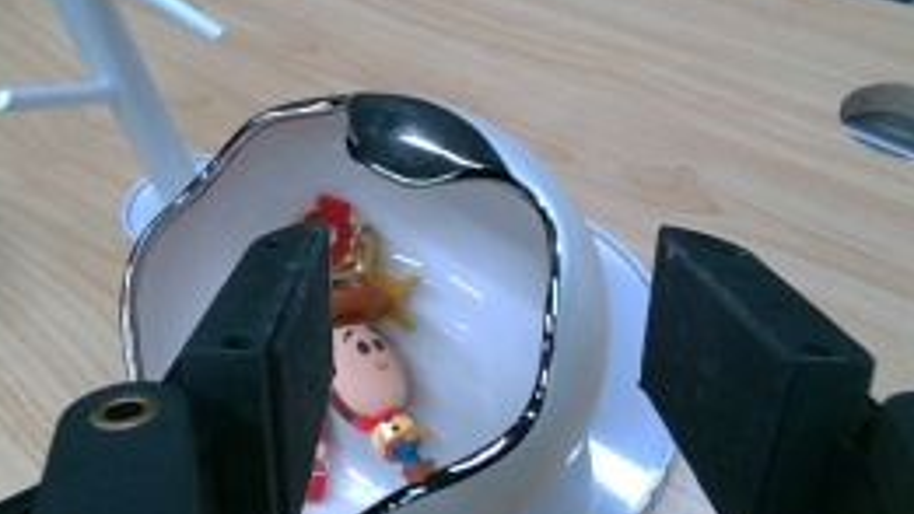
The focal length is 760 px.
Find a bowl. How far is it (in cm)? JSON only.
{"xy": [464, 243], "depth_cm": 25.3}
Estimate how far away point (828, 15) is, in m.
0.380
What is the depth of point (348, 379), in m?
0.233
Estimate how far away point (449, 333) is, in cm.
25.3
